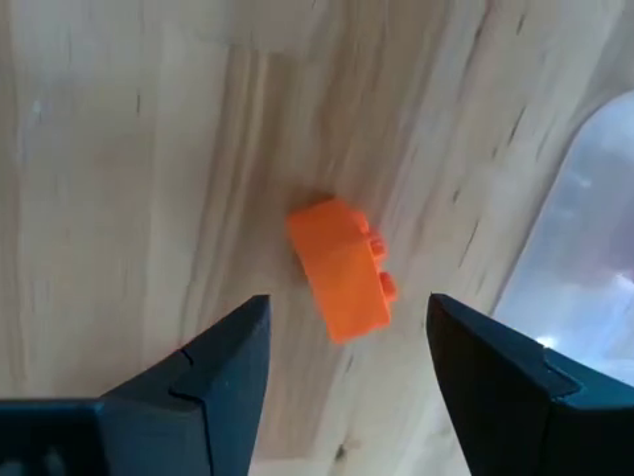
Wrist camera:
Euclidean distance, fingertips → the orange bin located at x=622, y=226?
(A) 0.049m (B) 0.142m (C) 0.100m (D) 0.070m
(B) 0.142m
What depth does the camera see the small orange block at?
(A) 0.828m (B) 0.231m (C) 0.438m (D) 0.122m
(D) 0.122m
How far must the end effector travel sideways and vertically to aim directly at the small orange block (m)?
Left: 0.002m, up: 0.005m.
